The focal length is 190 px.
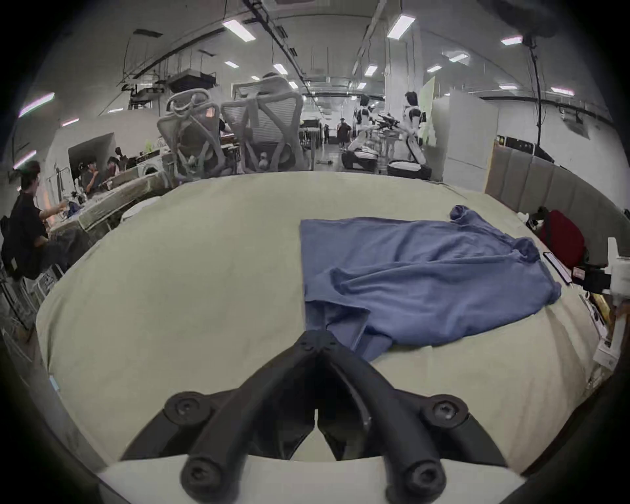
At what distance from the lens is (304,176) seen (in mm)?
822

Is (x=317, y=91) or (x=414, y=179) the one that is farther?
(x=317, y=91)

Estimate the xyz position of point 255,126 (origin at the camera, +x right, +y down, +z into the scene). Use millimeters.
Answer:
(-343, -719, 873)

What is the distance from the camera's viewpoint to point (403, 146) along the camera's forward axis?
111.16 inches

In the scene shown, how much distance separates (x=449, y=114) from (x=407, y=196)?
2.931 m

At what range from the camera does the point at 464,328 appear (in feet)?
0.588

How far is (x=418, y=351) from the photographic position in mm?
171

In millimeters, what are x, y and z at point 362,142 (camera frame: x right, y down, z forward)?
(948, -2244, 3310)

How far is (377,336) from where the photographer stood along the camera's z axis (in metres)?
0.187

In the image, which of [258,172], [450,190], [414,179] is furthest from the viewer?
[258,172]

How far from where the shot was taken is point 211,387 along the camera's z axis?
138 millimetres

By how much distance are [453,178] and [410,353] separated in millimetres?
3416

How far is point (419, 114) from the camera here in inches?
77.43

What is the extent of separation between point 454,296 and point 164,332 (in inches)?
16.11

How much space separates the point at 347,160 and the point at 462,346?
373.8 cm

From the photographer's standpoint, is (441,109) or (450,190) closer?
(450,190)

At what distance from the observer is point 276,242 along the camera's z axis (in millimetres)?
358

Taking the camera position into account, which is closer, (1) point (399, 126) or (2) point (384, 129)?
(1) point (399, 126)

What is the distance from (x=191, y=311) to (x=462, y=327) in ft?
1.194

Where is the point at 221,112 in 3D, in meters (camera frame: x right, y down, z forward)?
(-0.557, -0.836, 0.814)

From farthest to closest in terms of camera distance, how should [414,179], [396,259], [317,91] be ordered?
[317,91] → [414,179] → [396,259]

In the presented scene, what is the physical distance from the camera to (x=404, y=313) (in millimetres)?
206

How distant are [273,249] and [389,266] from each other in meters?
0.202
